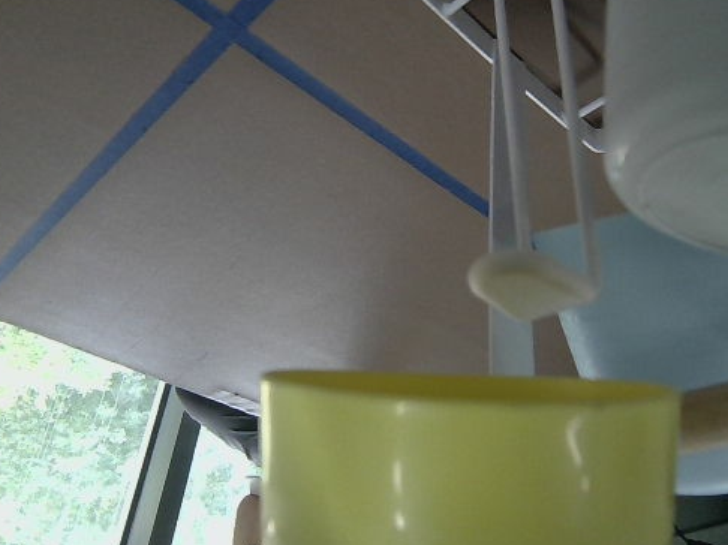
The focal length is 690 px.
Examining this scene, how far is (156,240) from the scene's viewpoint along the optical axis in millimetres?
442

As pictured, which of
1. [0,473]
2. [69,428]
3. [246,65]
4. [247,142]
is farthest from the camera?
[69,428]

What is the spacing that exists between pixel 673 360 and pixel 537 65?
145mm

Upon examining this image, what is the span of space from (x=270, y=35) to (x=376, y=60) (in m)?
0.046

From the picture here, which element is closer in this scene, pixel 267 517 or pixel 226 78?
pixel 267 517

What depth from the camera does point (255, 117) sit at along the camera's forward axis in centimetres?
33.5

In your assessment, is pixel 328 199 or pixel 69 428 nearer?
pixel 328 199

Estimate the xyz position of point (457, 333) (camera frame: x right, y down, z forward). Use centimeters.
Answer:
(6.8, 4.4, 50.5)

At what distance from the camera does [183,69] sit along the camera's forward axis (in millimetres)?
314

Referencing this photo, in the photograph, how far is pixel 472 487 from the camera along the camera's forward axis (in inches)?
4.16

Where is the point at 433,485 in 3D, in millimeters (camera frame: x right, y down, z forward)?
(11, 32, 106)

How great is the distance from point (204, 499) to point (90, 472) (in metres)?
0.332

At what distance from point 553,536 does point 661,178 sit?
6.2 cm

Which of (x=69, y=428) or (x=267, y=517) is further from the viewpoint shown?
(x=69, y=428)

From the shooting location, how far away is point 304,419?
0.386 ft

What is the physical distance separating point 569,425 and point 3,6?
29.7 cm

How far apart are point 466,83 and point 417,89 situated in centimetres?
2.2

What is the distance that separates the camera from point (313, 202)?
0.390 metres

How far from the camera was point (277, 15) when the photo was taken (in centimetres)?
28.2

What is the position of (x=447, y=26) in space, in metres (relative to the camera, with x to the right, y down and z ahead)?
(0.034, -0.100, 0.276)

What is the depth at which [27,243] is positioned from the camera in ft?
1.521

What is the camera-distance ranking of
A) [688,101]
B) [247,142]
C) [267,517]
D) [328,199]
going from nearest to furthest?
1. [688,101]
2. [267,517]
3. [247,142]
4. [328,199]

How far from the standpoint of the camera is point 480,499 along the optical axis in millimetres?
106
